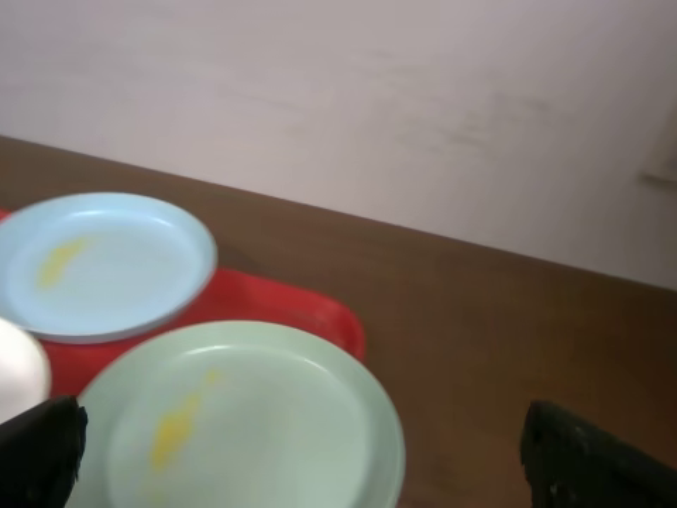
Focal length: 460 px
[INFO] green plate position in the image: column 248, row 415
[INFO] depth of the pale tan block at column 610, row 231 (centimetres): no pale tan block visible
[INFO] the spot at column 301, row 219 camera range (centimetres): 58.2
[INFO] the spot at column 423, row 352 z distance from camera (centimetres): 40.6
